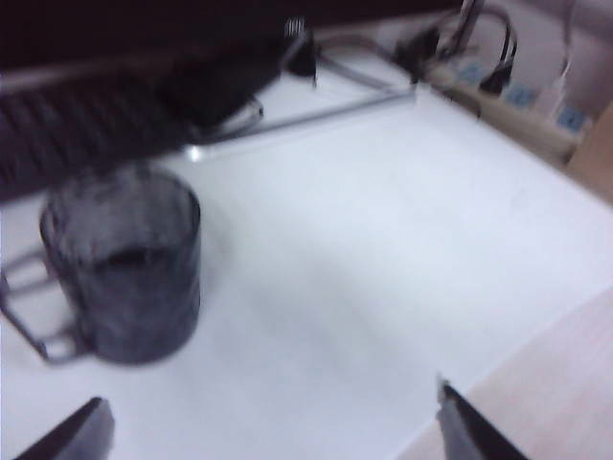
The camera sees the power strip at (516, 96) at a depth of 68.0 centimeters.
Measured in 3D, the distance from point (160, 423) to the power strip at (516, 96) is 66.9 centimeters.
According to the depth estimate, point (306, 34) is 54.3 centimeters from the camera.
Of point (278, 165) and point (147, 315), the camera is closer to point (147, 315).
